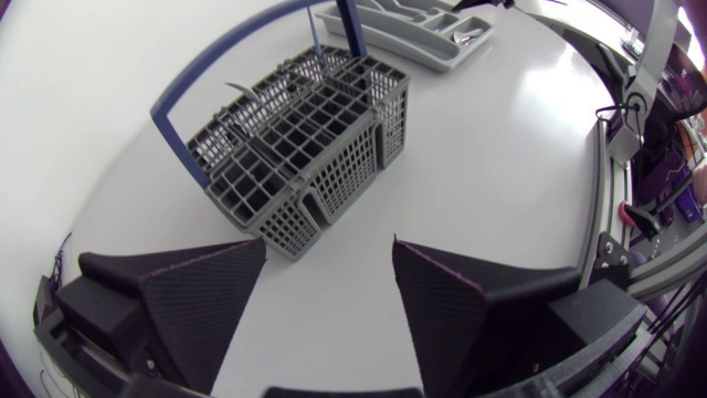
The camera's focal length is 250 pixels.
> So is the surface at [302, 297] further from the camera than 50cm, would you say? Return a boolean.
False
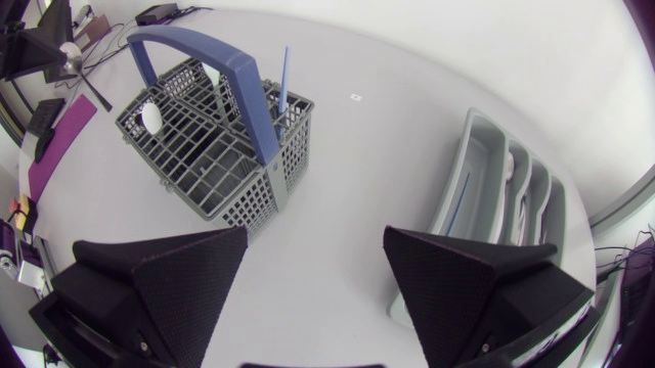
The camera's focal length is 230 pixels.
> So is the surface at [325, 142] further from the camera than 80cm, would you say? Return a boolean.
False
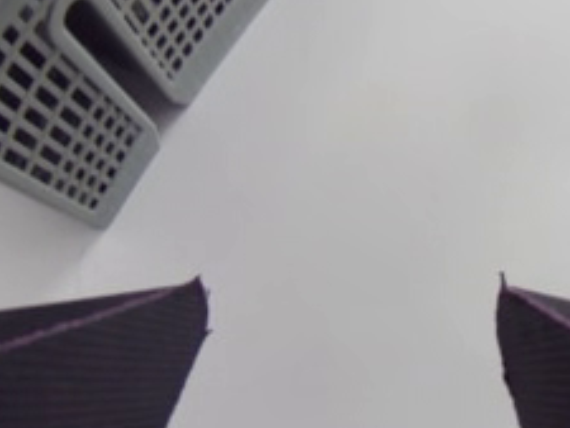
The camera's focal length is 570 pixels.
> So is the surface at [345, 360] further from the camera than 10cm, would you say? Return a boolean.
True
